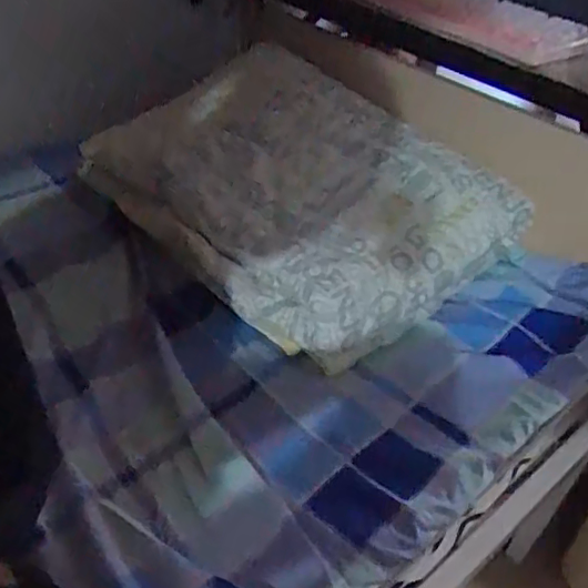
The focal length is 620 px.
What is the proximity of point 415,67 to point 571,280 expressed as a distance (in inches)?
14.08

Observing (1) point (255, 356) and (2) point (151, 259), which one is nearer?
(1) point (255, 356)

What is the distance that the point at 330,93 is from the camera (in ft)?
2.764

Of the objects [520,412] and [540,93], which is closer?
[520,412]

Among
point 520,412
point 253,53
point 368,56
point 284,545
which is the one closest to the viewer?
point 284,545

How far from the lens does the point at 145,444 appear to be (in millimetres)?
610

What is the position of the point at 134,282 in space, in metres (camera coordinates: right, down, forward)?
(-0.190, -0.014, 0.737)

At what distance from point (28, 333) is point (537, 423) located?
0.550 m

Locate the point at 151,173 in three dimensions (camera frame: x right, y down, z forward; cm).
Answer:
(-18.8, -15.9, 81.4)

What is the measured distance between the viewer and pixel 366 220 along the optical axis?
2.361 ft

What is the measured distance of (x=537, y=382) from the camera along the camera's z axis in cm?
70.1

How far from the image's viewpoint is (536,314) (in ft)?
2.611

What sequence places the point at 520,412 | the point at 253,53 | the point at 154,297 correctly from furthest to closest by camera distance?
the point at 253,53 → the point at 154,297 → the point at 520,412

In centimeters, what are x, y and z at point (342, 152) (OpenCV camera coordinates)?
(6.3, -18.5, 80.6)

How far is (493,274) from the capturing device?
32.68 inches

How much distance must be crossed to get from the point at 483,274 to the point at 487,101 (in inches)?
9.08

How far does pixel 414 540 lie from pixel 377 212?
1.175ft

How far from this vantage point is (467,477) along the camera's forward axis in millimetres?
599

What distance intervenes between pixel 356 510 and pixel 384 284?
242 mm

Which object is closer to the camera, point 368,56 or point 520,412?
point 520,412

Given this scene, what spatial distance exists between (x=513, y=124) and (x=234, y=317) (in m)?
0.443

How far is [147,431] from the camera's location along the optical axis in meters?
0.620

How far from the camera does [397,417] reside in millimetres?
654
